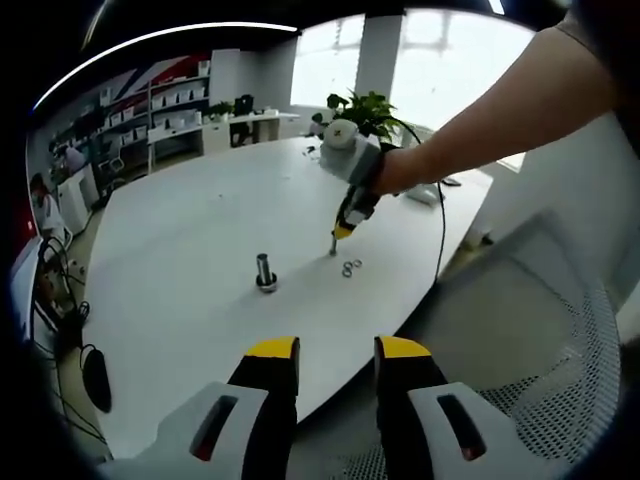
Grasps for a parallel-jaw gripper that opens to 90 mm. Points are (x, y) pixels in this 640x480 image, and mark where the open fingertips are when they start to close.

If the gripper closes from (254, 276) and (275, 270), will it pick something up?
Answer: Yes

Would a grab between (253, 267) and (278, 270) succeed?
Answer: Yes

